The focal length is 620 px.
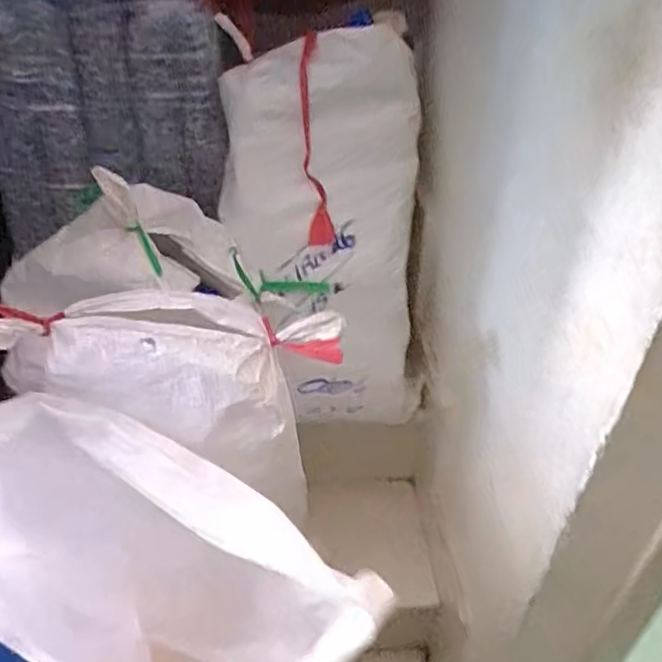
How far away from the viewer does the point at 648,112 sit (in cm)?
41.9

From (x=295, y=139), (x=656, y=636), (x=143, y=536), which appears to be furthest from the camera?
(x=656, y=636)

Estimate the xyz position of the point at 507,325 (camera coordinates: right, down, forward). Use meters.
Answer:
(0.211, -0.006, 0.737)

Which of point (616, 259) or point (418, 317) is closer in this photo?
point (616, 259)

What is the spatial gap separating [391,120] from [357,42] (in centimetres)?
11.5

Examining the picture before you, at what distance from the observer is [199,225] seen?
856 millimetres

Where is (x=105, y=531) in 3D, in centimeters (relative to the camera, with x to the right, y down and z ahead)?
(-21.7, 19.3, 59.3)

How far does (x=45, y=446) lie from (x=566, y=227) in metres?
0.538

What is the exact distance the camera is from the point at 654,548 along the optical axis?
1.978 ft

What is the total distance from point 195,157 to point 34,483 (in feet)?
1.969

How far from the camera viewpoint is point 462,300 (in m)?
0.911

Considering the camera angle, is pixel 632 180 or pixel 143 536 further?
pixel 143 536

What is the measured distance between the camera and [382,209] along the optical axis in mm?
892

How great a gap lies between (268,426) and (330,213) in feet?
1.215

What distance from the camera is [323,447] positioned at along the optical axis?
3.620 ft

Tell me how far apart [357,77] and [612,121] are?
50.3 centimetres

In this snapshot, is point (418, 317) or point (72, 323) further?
point (418, 317)

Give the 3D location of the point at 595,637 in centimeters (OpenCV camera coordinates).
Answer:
(31.0, 35.9, 72.2)

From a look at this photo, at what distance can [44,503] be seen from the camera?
23.32 inches

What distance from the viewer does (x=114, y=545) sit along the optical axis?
0.588m

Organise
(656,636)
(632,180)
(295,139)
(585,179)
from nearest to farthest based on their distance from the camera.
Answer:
(632,180), (585,179), (295,139), (656,636)

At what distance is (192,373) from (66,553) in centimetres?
20.4

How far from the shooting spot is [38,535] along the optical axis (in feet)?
1.904
